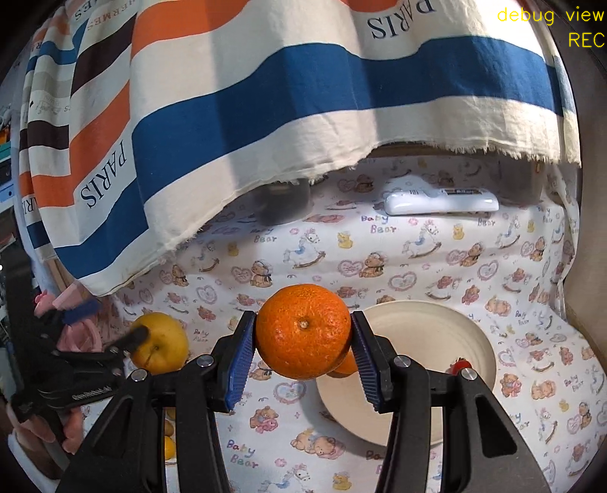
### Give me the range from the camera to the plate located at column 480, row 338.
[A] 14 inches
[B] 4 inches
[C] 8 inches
C

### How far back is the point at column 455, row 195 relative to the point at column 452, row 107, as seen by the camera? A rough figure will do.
2 inches

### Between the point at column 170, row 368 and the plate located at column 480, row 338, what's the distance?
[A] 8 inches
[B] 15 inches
B

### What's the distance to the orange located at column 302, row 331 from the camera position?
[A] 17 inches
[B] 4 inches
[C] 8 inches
B

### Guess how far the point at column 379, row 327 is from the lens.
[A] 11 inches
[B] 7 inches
A

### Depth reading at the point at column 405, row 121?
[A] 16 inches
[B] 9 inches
B

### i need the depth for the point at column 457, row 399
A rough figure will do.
2 inches

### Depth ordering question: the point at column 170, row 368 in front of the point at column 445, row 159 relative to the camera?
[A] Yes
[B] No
A

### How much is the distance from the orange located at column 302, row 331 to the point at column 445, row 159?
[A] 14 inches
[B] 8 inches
A

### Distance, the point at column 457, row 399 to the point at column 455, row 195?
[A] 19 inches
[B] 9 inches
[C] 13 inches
B

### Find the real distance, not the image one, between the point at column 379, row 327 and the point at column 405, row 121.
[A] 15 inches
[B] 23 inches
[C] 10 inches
C

